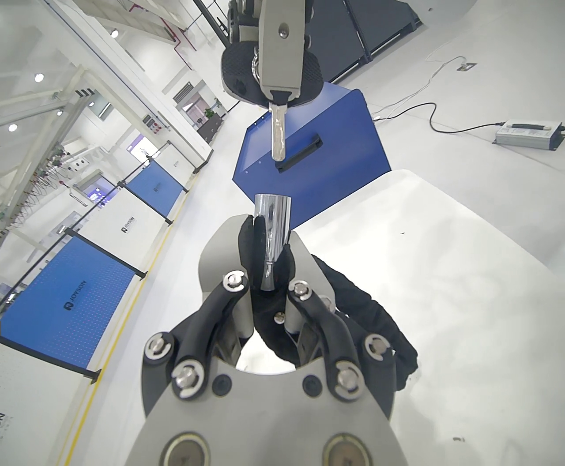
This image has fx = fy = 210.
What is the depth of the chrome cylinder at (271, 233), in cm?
11.3
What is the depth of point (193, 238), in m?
3.017
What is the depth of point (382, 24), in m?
2.884
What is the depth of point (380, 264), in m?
0.409
